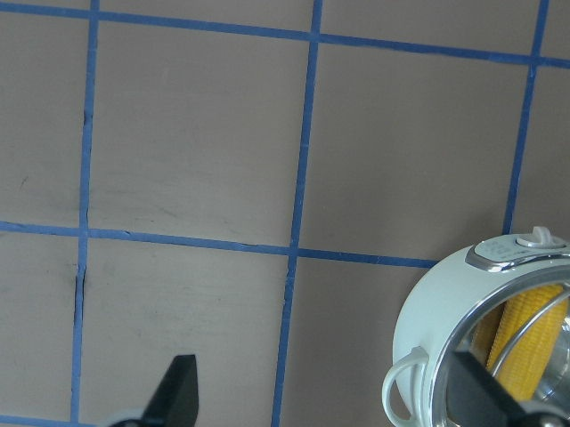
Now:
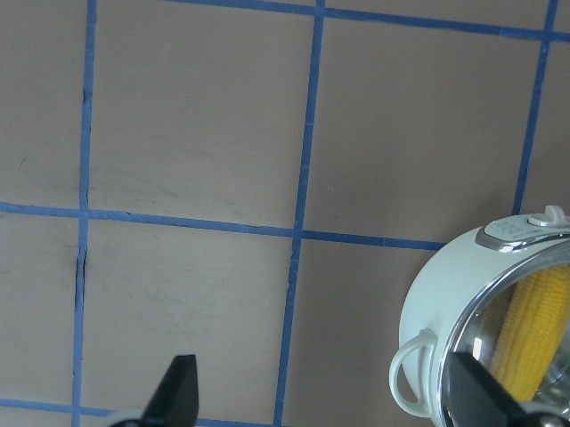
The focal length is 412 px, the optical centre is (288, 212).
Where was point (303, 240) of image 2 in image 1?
[298, 258]
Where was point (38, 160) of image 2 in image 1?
[39, 180]
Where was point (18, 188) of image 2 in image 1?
[19, 207]
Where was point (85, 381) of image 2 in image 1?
[84, 397]
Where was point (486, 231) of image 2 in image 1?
[476, 251]
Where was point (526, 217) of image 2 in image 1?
[515, 237]
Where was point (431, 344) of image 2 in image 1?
[423, 362]
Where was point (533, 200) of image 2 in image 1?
[523, 220]
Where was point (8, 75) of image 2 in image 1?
[10, 97]
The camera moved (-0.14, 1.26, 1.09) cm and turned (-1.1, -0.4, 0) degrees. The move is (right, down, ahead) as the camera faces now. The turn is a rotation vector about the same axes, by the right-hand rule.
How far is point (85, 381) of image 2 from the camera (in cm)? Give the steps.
In image 1: (84, 397)
Lens distortion: small
Without the rotation = (84, 397) rotated by (1.1, 0.4, 0) degrees = (89, 387)
Shift in y = 387 - 381 = 6 px, too small to triangulate
Estimated depth ≈ 48.7 cm
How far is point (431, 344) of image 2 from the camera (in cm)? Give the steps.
In image 1: (423, 362)
Lens distortion: small
Without the rotation = (423, 362) rotated by (1.1, 0.4, 0) degrees = (425, 353)
Shift in y = 353 - 344 = 9 px, too small to triangulate
Estimated depth ≈ 35.6 cm
